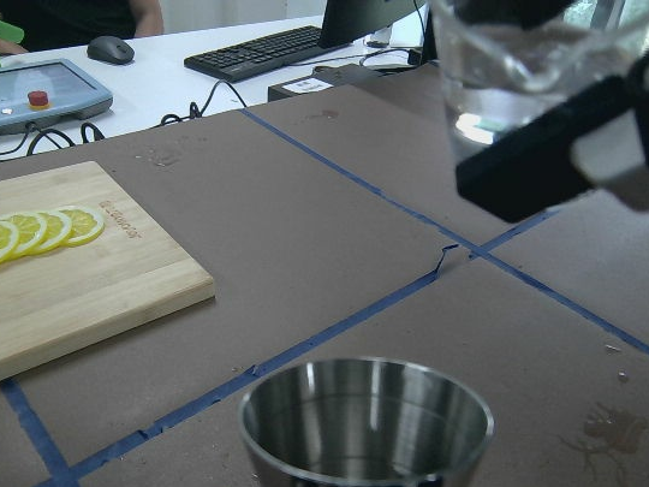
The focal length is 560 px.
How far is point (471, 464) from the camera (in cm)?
10.1
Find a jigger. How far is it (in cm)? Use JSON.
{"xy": [365, 447], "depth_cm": 13.8}
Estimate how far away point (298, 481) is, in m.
0.094
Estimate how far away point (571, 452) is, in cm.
35.4
